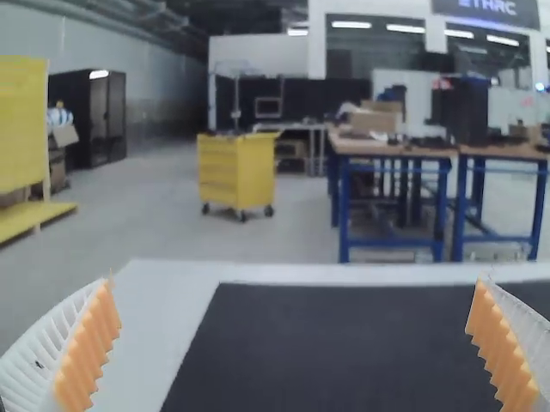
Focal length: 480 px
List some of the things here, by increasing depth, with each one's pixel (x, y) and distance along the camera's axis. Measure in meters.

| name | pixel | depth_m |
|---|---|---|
| black mat | [254, 348] | 0.735 |
| blue workbench | [345, 156] | 3.168 |
| cardboard box | [365, 123] | 3.901 |
| yellow wooden panel | [23, 81] | 4.053 |
| blue workbench | [468, 227] | 4.057 |
| yellow wooden panel | [15, 220] | 4.085 |
| cardboard box | [383, 106] | 4.297 |
| yellow tool cart | [237, 172] | 4.654 |
| cardboard box | [7, 200] | 4.668 |
| cardboard box | [58, 172] | 5.691 |
| cardboard box | [63, 136] | 5.757 |
| black server cabinet | [95, 98] | 6.965 |
| cardboard box | [289, 148] | 7.768 |

